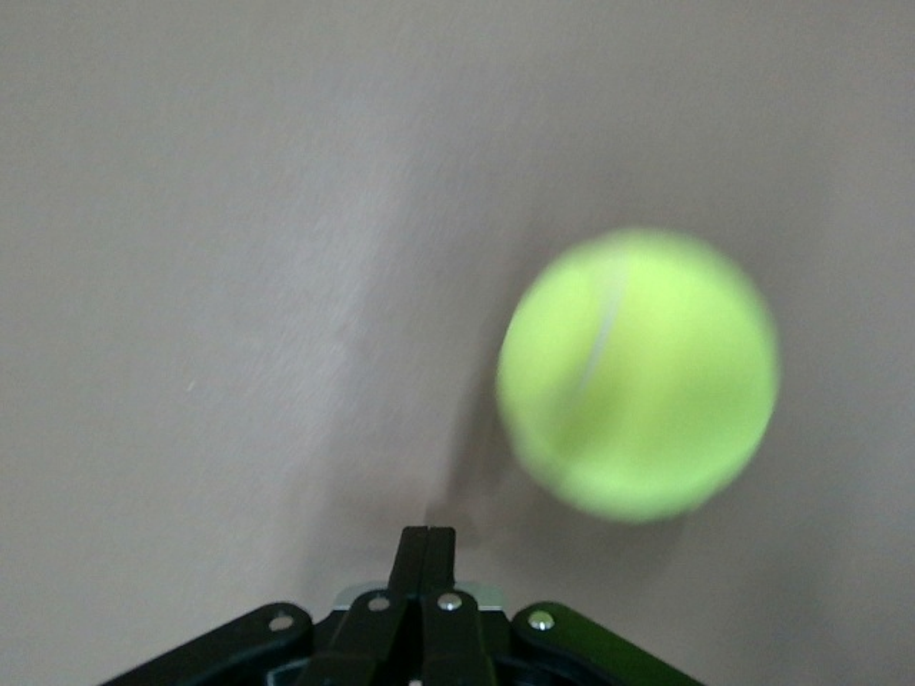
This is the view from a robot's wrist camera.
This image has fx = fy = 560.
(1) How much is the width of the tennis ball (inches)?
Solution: 3.0
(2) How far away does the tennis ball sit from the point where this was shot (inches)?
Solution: 6.0
